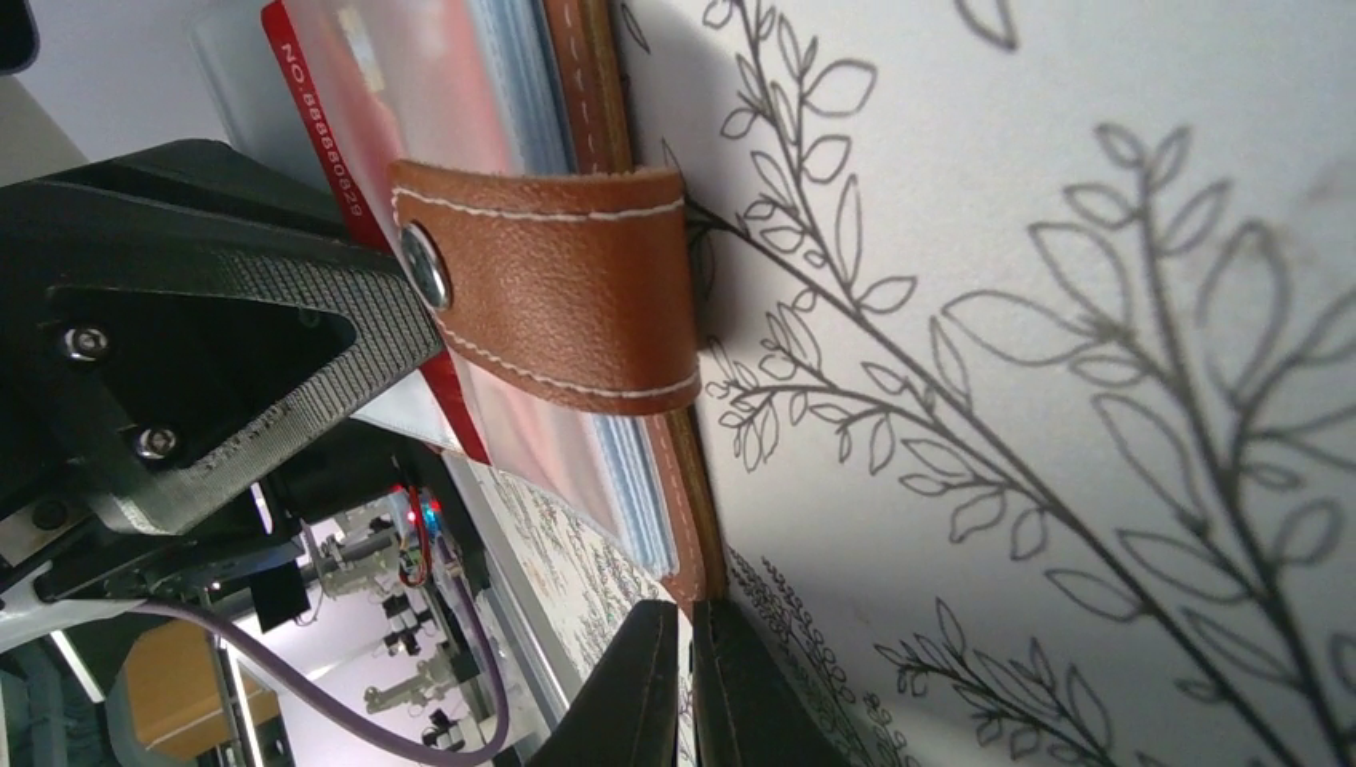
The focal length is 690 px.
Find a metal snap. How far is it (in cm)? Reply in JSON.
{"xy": [421, 262], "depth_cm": 7.9}
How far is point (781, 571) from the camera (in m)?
0.079
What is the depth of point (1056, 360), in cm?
3.9
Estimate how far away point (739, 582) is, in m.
0.090
